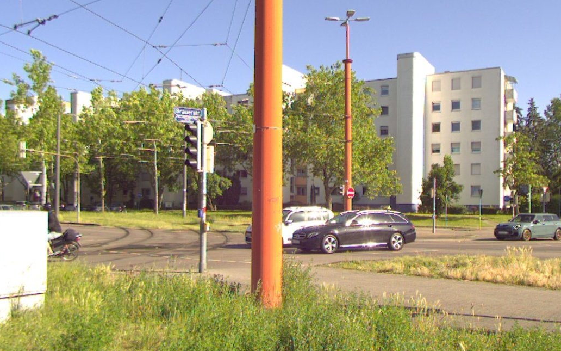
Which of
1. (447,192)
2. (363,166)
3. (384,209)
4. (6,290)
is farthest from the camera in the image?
(384,209)

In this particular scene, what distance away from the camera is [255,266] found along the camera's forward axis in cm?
757

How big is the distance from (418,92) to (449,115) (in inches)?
200

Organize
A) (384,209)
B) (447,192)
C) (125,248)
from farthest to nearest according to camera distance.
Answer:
(384,209)
(447,192)
(125,248)

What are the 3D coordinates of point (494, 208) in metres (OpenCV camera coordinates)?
(25.93, 3.84, 63.92)

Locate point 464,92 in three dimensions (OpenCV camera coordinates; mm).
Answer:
(24581, -10632, 71147)

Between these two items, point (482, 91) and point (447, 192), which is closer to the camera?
point (447, 192)

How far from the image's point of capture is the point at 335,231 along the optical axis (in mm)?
19075

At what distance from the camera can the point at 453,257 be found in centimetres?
1313

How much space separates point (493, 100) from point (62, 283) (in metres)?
68.7

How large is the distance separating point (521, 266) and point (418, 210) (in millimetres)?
52594

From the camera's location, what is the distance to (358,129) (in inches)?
2143

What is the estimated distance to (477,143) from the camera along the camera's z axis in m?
70.0

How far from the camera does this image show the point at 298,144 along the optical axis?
51380 mm

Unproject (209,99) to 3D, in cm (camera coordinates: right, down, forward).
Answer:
(-805, -829, 6183)

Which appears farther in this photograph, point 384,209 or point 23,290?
point 384,209

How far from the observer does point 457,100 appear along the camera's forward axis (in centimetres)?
7148

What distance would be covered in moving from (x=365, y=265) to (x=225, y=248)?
7525mm

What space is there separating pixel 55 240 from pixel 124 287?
29.3 ft

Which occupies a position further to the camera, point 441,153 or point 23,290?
point 441,153

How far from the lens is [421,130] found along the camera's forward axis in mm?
73478

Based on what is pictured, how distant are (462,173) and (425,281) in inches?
2512

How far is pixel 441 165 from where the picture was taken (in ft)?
197
